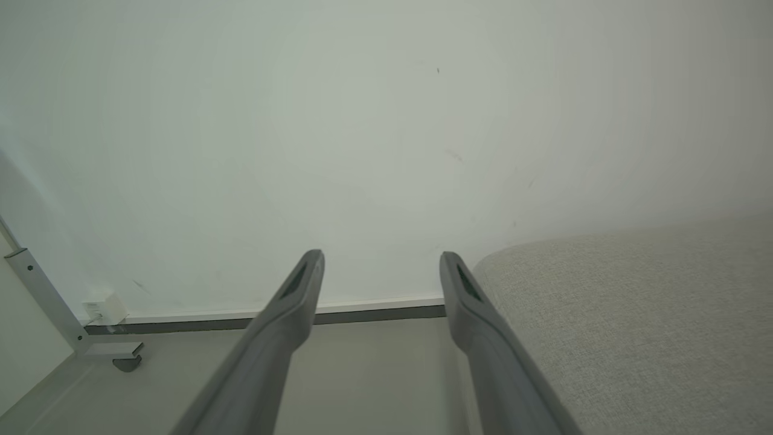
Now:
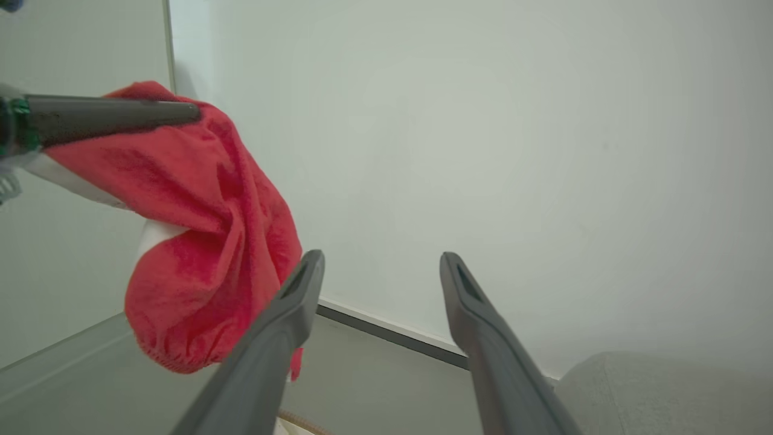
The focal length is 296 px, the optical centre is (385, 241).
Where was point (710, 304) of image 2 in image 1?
[558, 191]
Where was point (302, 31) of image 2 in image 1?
[79, 17]
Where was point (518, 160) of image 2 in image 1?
[362, 106]
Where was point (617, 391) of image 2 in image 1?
[488, 290]
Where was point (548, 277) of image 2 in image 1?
[426, 211]
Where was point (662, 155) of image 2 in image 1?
[483, 69]
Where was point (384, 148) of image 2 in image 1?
[225, 128]
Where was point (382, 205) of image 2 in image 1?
[247, 190]
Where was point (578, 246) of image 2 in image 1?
[441, 175]
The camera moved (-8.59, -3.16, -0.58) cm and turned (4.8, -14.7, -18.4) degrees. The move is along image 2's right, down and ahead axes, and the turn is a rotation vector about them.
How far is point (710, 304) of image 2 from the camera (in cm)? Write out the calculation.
In image 1: (558, 191)
Lens distortion: too large to triangulate
Estimated depth ≈ 52.2 cm
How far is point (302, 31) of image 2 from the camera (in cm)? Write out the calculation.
In image 1: (79, 17)
Lens distortion: too large to triangulate
Estimated depth ≈ 69.9 cm
